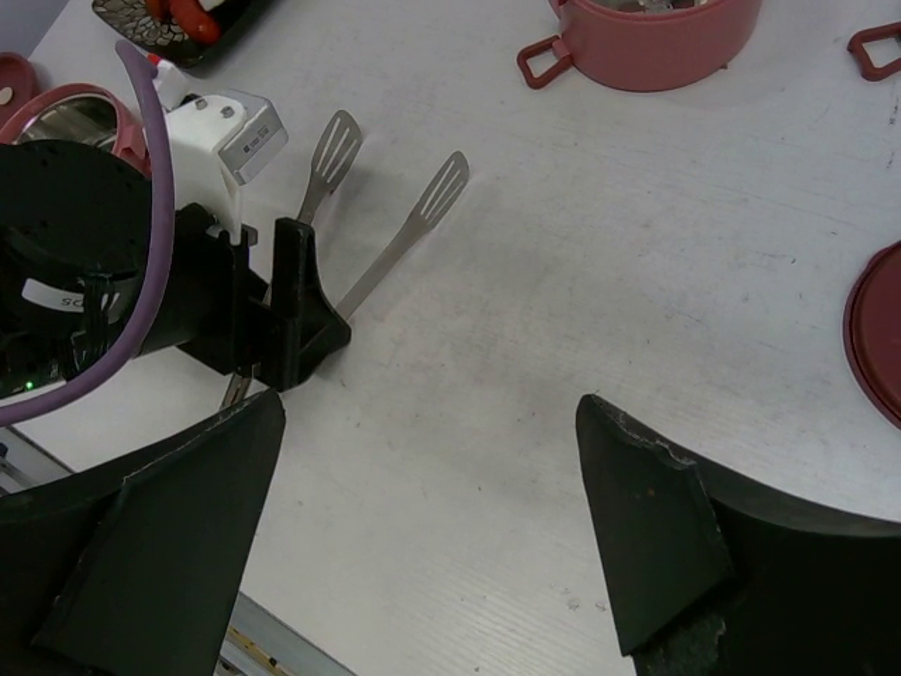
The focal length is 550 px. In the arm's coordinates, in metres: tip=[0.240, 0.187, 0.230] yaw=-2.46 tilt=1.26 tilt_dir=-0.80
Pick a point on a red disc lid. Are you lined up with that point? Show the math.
Red disc lid: pixel (874, 303)
Spot straight below the gripper: (529, 490)
Gap right in the image ≈ 0.206 m
Gap up in the image ≈ 0.100 m
Image right, in the arm's axes = (cos(yaw), sin(yaw)) = (cos(-2.46), sin(-2.46)) = (-0.777, -0.630)
Image up, in the arm's axes = (-sin(yaw), cos(yaw)) = (0.630, -0.777)
Move = gap right · image right + gap up · image up = 0.206 · (-0.777, -0.630) + 0.100 · (0.630, -0.777) = (-0.097, -0.207) m
Goal = tip + move = (0.240, 0.187) + (-0.097, -0.207) = (0.143, -0.020) m
Distance to move = √((-0.097)² + (-0.207)²) = 0.229 m
Lined up (within 0.02 m)? 0.229 ≥ 0.02, so no
